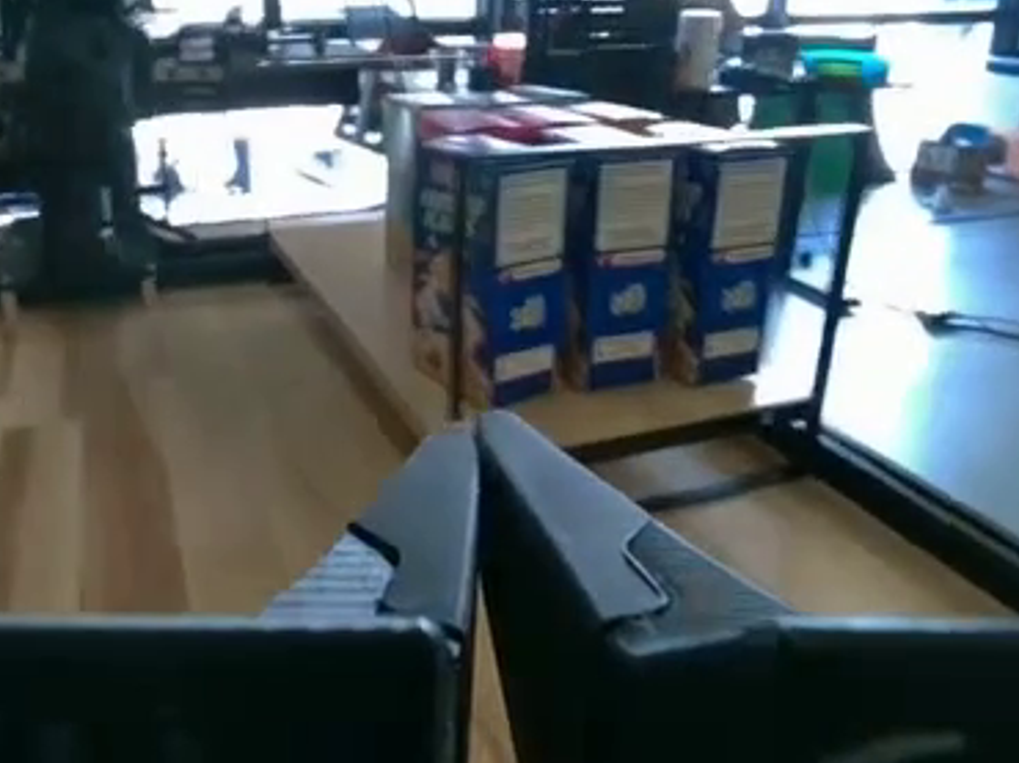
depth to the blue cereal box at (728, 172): 17 inches
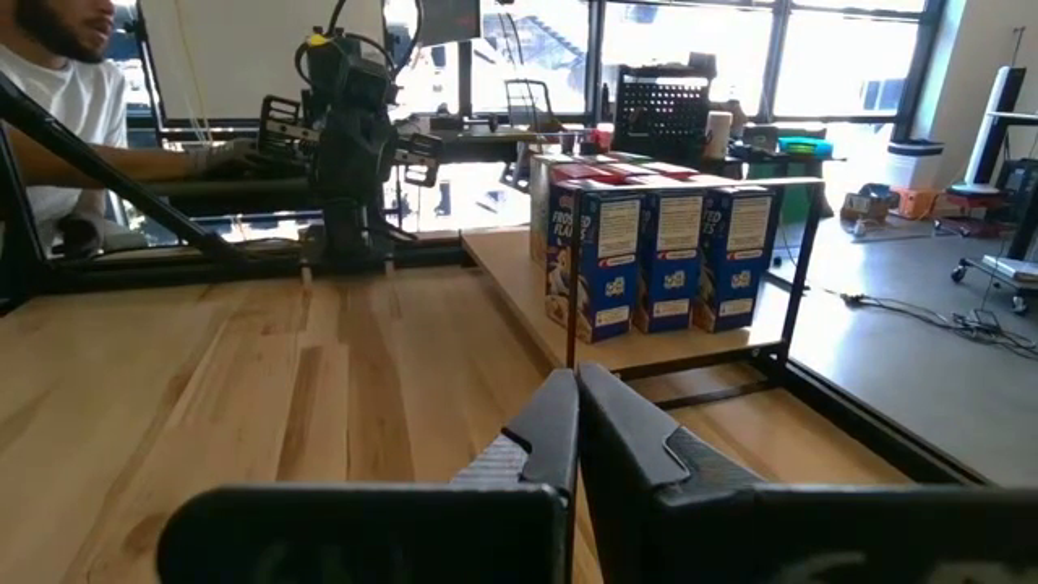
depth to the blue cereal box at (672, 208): 16 inches
